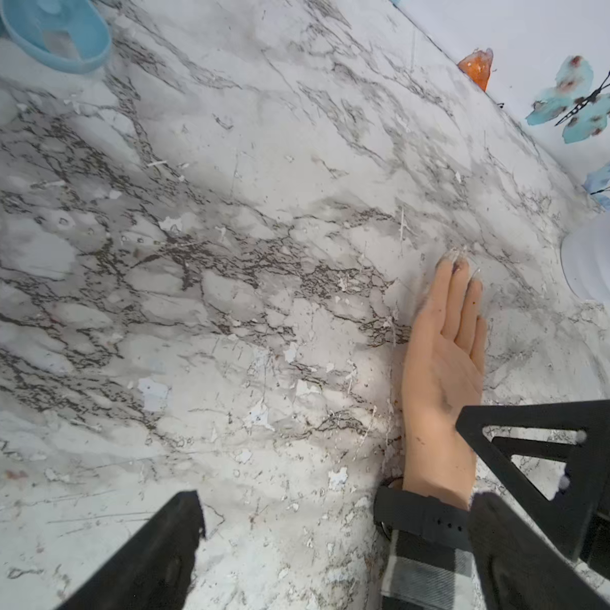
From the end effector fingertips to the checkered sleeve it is 16.0 cm.
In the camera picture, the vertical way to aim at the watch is down.
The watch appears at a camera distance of 21.9 cm.
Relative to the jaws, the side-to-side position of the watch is 4.9 cm to the right.
